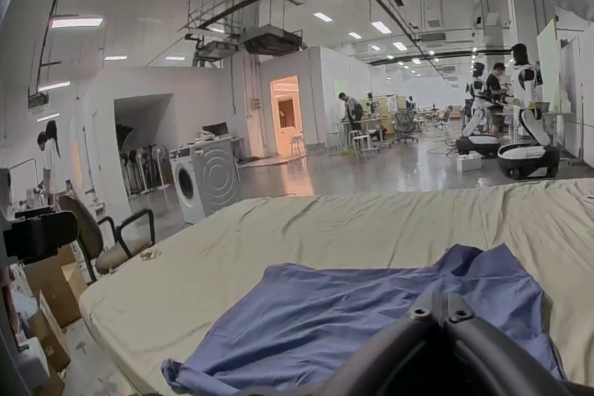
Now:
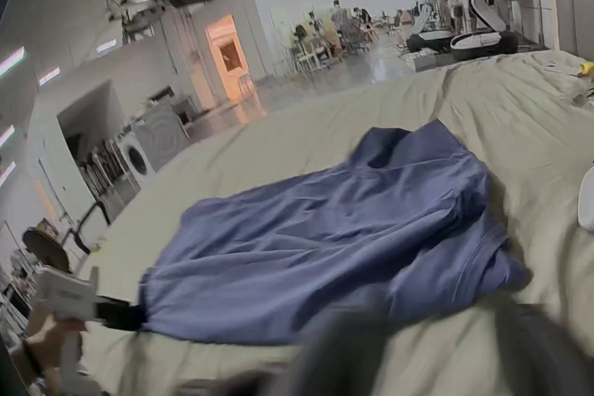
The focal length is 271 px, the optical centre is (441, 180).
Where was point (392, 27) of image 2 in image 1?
[441, 122]
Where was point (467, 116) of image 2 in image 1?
[524, 241]
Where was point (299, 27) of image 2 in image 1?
[358, 106]
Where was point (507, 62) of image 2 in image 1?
[554, 189]
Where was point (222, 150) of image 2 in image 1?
[294, 216]
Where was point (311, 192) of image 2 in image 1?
[406, 285]
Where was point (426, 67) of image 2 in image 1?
[473, 171]
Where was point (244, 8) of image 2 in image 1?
[309, 73]
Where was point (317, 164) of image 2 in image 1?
[404, 261]
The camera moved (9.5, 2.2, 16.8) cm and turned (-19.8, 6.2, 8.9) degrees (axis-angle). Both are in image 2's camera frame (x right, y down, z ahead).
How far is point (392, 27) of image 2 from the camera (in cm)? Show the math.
In image 1: (441, 122)
Lens distortion: too large to triangulate
Depth ≈ 580.5 cm
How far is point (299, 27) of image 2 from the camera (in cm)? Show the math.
In image 1: (358, 106)
Lens distortion: too large to triangulate
Depth ≈ 503.5 cm
